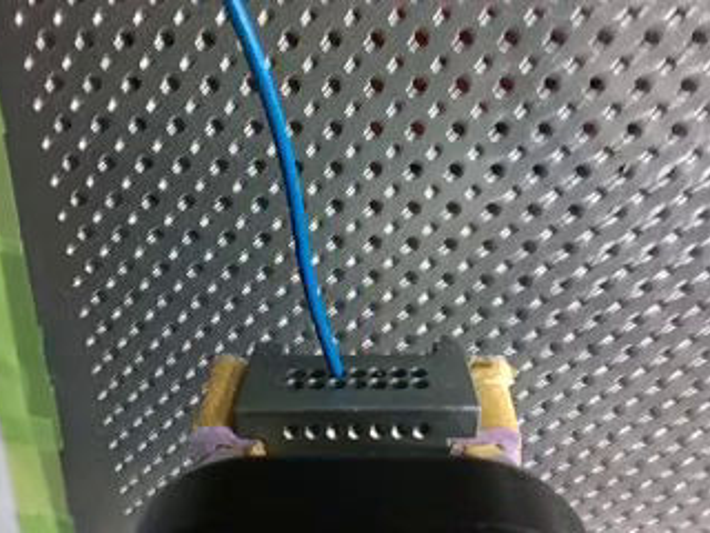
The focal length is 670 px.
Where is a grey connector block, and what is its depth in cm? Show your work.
Position in the image: (389, 409)
Opposite edges: (235, 402), (475, 396)
Size in the image = √((475 - 235)² + (402 - 396)²) = 240 px
Actual size ≈ 4.0 cm
Depth = focal length · actual size / size in the image = 670 · 4.0 / 240 = 11.2 cm
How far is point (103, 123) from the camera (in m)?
0.344
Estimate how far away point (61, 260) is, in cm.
38.4
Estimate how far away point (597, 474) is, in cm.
40.7
